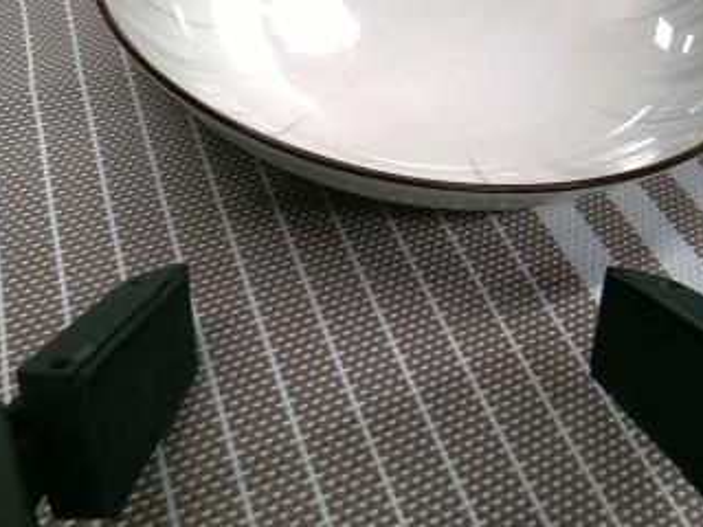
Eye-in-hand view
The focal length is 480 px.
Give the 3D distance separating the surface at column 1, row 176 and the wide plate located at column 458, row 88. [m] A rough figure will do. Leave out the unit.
0.12

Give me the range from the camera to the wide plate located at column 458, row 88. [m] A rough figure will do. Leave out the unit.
0.14

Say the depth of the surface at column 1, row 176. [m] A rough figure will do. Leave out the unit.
0.12

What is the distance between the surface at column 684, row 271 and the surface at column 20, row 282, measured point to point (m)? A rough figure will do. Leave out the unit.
0.16

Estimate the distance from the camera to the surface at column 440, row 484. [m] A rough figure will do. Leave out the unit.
0.09

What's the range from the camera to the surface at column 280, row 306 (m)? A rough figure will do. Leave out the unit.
0.11

